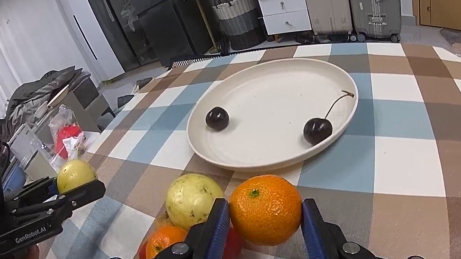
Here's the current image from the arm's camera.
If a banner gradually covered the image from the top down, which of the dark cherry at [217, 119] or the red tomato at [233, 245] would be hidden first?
the dark cherry

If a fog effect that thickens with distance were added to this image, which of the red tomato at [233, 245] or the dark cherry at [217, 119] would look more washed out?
the dark cherry

